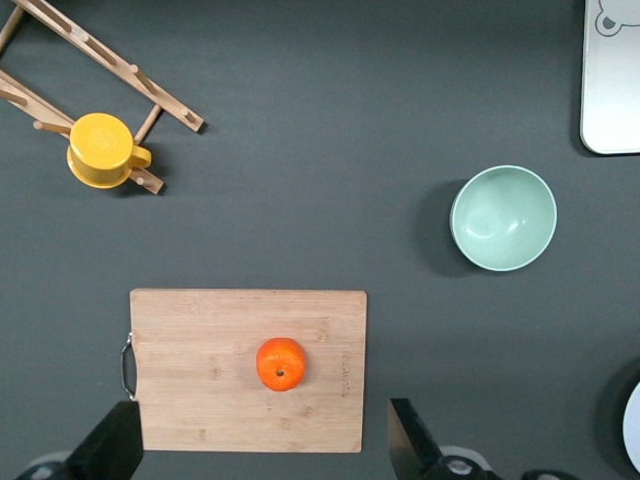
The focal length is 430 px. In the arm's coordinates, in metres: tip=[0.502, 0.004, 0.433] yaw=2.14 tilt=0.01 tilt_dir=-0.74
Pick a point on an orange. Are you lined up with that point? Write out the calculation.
Orange: pixel (281, 361)
Where the gripper would land: (290, 282)
Error right in the picture ≈ -0.011 m
Error up in the picture ≈ -0.094 m
Picture right, in the arm's axes = (cos(yaw), sin(yaw)) = (cos(2.14), sin(2.14)) = (-0.539, 0.842)
Picture up, in the arm's axes = (-sin(yaw), cos(yaw)) = (-0.842, -0.539)
Move = error right · picture right + error up · picture up = -0.011 · (-0.539, 0.842) + (-0.094) · (-0.842, -0.539) = (0.085, 0.041) m
Target = tip + move = (0.502, 0.004) + (0.085, 0.041) = (0.587, 0.045) m
Distance to move = √(0.085² + 0.041²) = 0.094 m
Lined up (within 0.02 m)? 0.094 ≥ 0.02, so no
